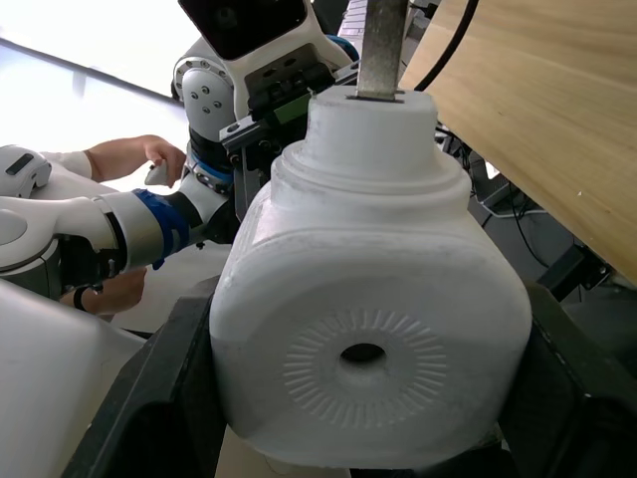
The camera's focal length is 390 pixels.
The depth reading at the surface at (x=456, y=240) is 6.1 centimetres.
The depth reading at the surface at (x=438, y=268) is 6.1 centimetres.
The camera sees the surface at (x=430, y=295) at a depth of 6.4 centimetres.
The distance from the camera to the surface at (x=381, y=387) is 7.4 centimetres.
